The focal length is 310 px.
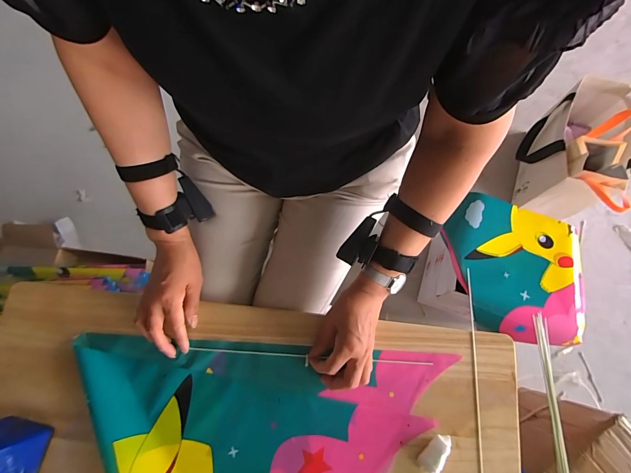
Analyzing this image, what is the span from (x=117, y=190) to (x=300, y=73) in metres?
1.144

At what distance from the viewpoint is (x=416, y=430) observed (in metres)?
0.432

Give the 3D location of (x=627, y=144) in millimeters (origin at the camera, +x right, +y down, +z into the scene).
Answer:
(800, -232, 810)

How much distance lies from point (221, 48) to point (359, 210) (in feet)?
1.021

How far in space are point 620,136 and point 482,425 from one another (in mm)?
878

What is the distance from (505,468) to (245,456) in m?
0.362

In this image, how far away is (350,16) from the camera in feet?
0.646

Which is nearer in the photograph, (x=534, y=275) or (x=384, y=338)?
(x=384, y=338)

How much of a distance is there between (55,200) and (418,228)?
1195 millimetres

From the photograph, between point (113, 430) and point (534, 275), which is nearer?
point (113, 430)

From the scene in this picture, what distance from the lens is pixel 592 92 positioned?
973 millimetres

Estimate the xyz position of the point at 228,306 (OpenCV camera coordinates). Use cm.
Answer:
(-13.3, 10.9, 48.1)

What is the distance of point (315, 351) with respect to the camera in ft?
1.472

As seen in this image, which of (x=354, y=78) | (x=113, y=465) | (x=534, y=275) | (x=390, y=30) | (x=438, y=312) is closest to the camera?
(x=390, y=30)

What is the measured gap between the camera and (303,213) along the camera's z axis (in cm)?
49.5

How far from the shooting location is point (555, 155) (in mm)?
872

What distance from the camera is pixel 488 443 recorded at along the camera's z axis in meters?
0.428

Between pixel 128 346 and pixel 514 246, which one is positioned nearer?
pixel 128 346

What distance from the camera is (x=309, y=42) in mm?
211

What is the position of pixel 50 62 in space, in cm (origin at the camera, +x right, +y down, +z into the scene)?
(-94.4, -61.6, 115.7)

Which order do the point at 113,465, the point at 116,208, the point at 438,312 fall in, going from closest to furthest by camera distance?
the point at 113,465
the point at 438,312
the point at 116,208

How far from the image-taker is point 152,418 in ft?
1.424

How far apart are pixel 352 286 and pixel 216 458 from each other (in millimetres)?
304
